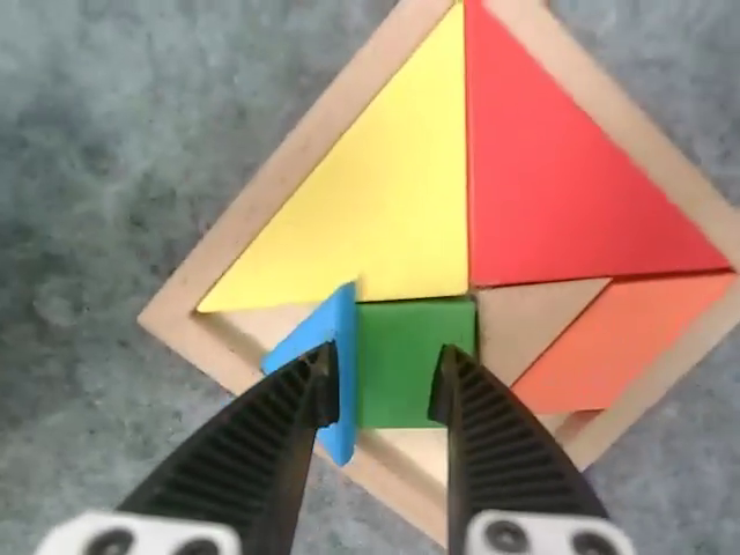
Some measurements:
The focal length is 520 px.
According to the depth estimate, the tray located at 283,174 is 12.7 centimeters from the camera.
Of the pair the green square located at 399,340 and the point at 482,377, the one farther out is the green square located at 399,340.
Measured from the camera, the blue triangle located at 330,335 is 12.7 centimeters away.
